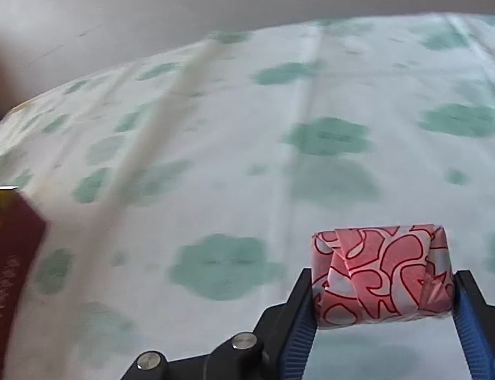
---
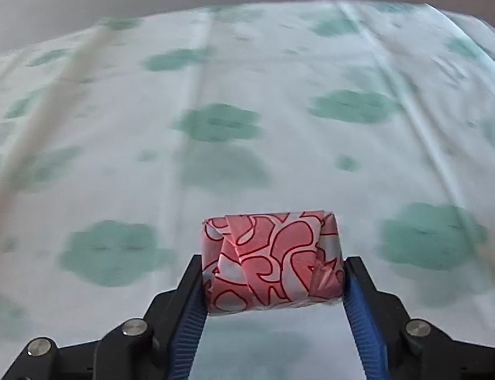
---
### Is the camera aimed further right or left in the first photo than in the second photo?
left

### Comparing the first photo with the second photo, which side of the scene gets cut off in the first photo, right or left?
right

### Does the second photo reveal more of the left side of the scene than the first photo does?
no

